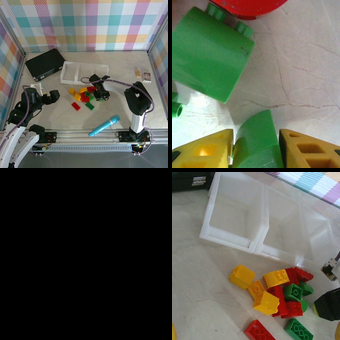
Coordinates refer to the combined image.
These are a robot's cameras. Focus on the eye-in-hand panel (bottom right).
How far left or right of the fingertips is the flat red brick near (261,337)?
14 millimetres right.
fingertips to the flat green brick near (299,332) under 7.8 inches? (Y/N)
N.
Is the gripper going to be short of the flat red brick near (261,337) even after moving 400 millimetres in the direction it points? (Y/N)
N.
